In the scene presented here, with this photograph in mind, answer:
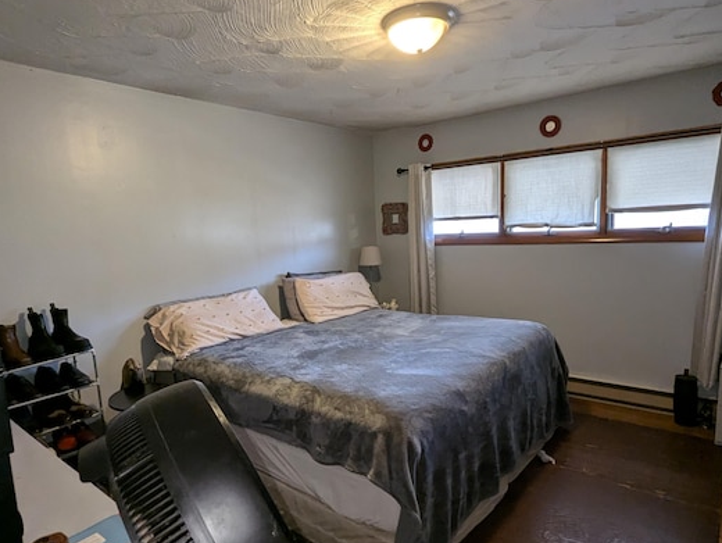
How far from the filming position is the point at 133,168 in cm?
282

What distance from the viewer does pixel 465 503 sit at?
69.1 inches

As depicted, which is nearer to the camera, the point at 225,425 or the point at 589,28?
the point at 225,425

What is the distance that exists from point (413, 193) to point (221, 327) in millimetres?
2227

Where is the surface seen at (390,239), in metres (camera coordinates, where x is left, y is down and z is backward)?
(-0.32, -0.33, -4.60)

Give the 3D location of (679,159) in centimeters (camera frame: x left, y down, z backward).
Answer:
(-219, -77, -297)

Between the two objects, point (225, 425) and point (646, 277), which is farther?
point (646, 277)

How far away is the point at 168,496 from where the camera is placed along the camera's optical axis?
1.23 feet

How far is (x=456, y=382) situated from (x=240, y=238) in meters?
2.20

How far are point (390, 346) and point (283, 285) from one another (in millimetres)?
1411

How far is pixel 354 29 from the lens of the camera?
208cm

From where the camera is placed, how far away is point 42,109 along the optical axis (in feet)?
8.01

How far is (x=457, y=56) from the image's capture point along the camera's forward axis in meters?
2.46

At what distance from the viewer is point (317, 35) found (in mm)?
2122

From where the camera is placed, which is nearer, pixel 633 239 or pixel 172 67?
pixel 172 67

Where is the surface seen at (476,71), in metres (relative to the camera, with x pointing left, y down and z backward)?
(-0.72, -1.23, -2.72)

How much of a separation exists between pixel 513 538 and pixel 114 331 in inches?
98.8

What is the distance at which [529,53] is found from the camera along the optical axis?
8.07 feet

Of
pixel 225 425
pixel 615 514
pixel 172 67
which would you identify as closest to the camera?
pixel 225 425

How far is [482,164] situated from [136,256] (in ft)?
9.37

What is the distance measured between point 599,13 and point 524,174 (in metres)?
1.72

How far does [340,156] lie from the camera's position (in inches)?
168

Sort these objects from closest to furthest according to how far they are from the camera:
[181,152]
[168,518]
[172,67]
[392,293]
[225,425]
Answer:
1. [168,518]
2. [225,425]
3. [172,67]
4. [181,152]
5. [392,293]
